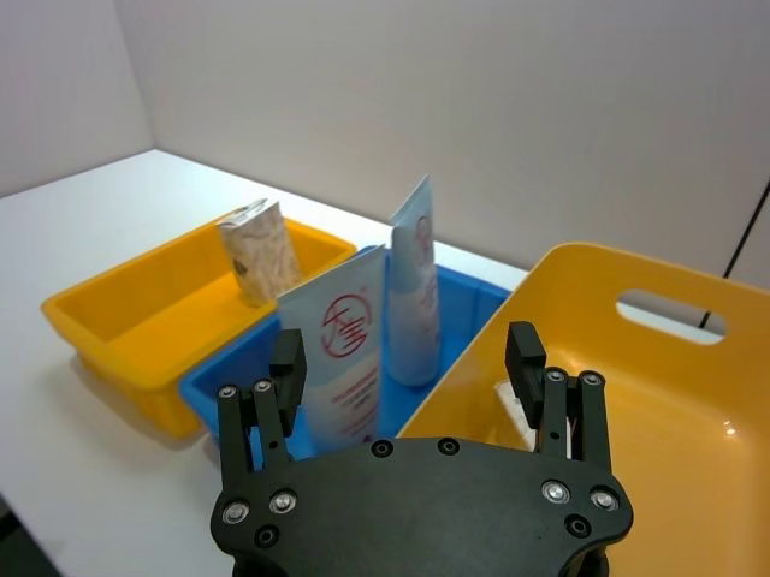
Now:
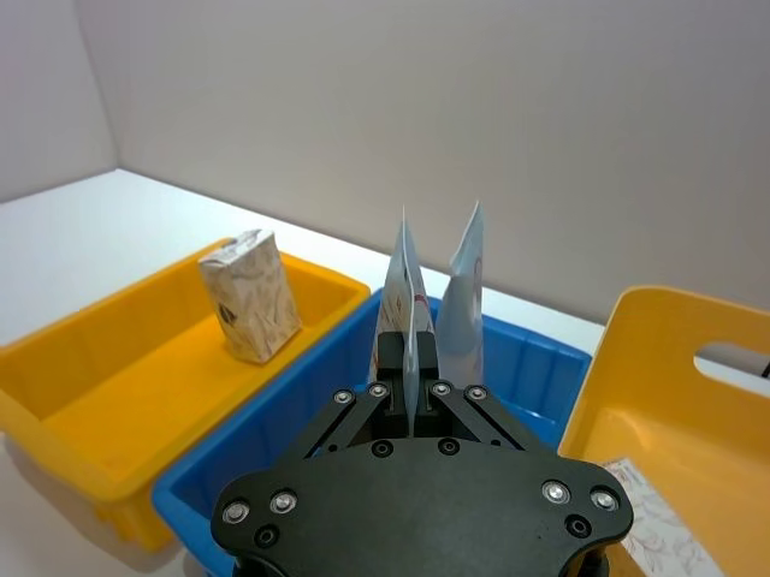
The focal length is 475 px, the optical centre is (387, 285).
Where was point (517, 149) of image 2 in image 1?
[484, 129]
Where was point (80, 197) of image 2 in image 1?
[121, 174]
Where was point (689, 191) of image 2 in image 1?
[621, 165]
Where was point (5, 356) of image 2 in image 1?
[71, 295]
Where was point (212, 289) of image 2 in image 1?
[227, 246]
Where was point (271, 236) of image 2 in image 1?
[276, 204]
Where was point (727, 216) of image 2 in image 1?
[651, 186]
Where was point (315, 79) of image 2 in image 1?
[318, 69]
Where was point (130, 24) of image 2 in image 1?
[162, 20]
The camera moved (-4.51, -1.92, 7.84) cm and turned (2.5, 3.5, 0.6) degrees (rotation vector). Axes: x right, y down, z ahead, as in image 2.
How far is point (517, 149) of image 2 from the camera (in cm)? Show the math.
In image 1: (484, 129)
Lens distortion: small
Without the rotation = (484, 129) rotated by (-2.5, -3.5, -0.6) degrees = (452, 152)
Shift in x = 452 - 517 = -65 px
Pixels from centre = 452 - 387 = 65 px
Depth = (focal length × move right - pixels from centre × move ahead) / shift = (475 × (-4.51) - 65 × 7.84) / (-65) = (-2142.25 - 509.6) / (-65) = -2651.85 / (-65) = 40.8 cm
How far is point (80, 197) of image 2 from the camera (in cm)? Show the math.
In image 1: (121, 174)
Lens distortion: small
Without the rotation = (121, 174) rotated by (-2.5, -3.5, -0.6) degrees = (83, 195)
Shift in x = 83 - 80 = 3 px, too small to triangulate
Depth ≈ 69.2 cm
